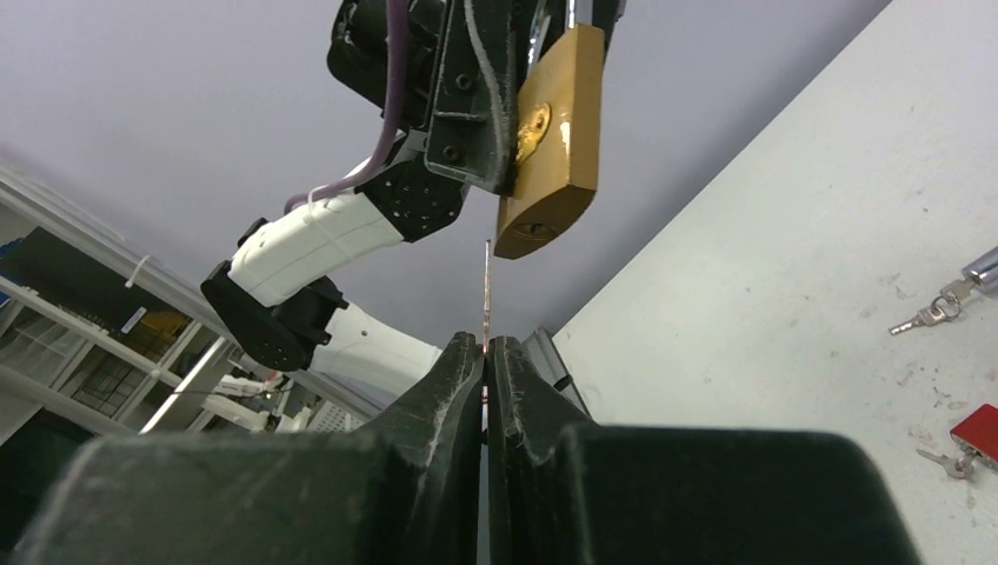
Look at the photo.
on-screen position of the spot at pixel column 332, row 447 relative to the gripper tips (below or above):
below
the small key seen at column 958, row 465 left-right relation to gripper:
right
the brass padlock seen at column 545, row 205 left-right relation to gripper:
right
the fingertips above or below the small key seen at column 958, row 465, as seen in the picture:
above
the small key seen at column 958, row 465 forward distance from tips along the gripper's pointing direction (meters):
0.04
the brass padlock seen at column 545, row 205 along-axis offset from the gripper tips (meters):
0.03
